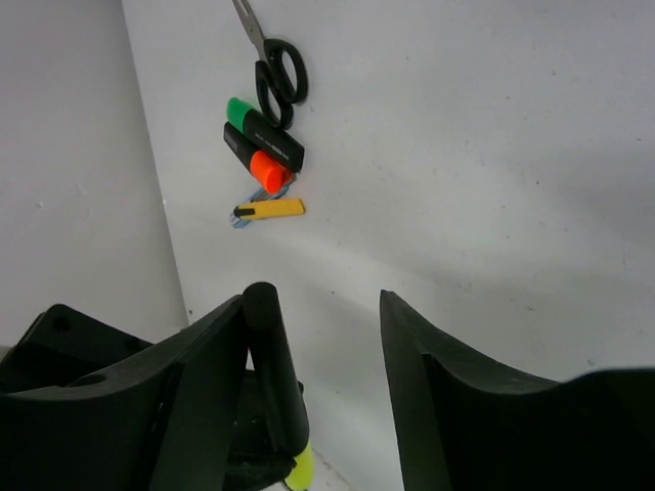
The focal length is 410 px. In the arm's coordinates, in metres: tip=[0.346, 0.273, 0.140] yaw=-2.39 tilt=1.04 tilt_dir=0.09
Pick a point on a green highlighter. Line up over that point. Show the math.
Green highlighter: at (282, 148)
Where the gripper would land: (489, 243)
Error right in the picture ~ -0.175 m
Error up in the picture ~ 0.041 m
Picture right, in the arm's axes = (cos(yaw), sin(yaw)) = (cos(-2.39), sin(-2.39)) = (-0.731, -0.683)
Picture up, in the arm's axes = (-sin(yaw), cos(yaw)) = (0.683, -0.731)
Move = error right * picture right + error up * picture up = -0.175 * (-0.731, -0.683) + 0.041 * (0.683, -0.731) = (0.156, 0.090) m
New position = tip + move = (0.346, 0.273) + (0.156, 0.090) = (0.502, 0.363) m
Length of the move = sqrt(0.156**2 + 0.090**2) = 0.180 m
Lined up to begin with (within 0.02 m)? 0.180 >= 0.02, so no
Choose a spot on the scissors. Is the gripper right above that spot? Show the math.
Scissors: at (271, 76)
Where the gripper would land: (489, 243)
Error right in the picture ~ -0.191 m
Error up in the picture ~ 0.096 m
Picture right, in the arm's axes = (cos(yaw), sin(yaw)) = (cos(-2.39), sin(-2.39)) = (-0.731, -0.683)
Picture up, in the arm's axes = (-sin(yaw), cos(yaw)) = (0.683, -0.731)
Move = error right * picture right + error up * picture up = -0.191 * (-0.731, -0.683) + 0.096 * (0.683, -0.731) = (0.205, 0.060) m
New position = tip + move = (0.346, 0.273) + (0.205, 0.060) = (0.551, 0.333) m
Length of the move = sqrt(0.205**2 + 0.060**2) = 0.214 m
Lined up (within 0.02 m)? 0.214 >= 0.02, so no
